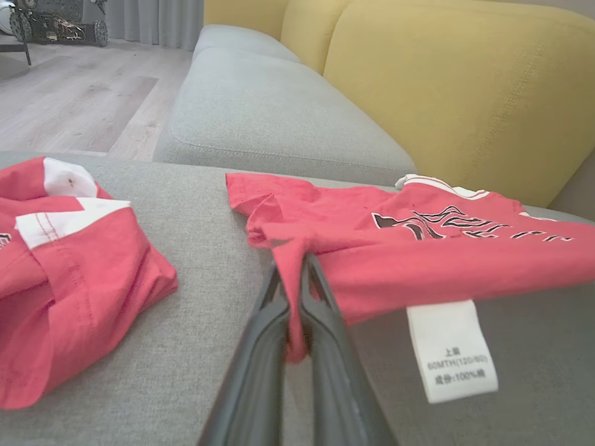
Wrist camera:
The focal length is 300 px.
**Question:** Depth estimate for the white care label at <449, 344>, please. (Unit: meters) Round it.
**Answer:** approx. 0.11 m

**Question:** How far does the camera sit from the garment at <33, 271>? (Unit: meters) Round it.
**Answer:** approx. 0.17 m

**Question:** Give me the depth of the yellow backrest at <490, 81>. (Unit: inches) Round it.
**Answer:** approx. 22 in

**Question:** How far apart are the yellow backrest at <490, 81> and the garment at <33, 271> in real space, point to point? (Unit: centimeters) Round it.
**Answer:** approx. 73 cm

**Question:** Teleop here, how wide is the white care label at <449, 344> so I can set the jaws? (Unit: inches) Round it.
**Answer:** approx. 1 in

